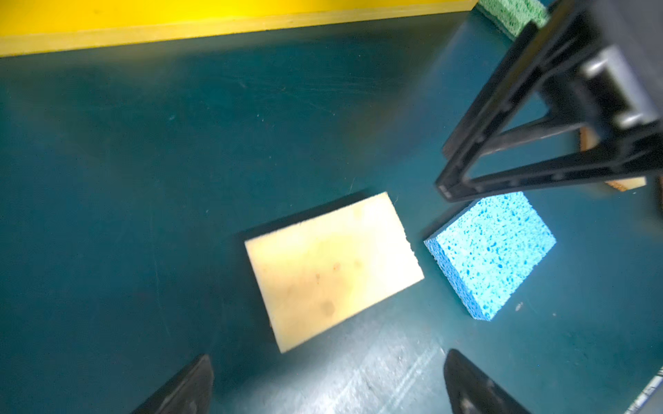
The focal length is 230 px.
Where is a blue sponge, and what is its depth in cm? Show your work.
Pixel: (491, 254)
Edge pixels: (462, 210), (520, 284)
Size in pixels = sqrt((520 - 462)^2 + (284 - 210)^2) = 94 px
Real size ≈ 7.9 cm
Depth = focal length * real size / size in pixels = 230 * 7.9 / 94 = 19.3 cm
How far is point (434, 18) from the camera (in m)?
0.289
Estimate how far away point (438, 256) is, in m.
0.201
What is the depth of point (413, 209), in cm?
21.5
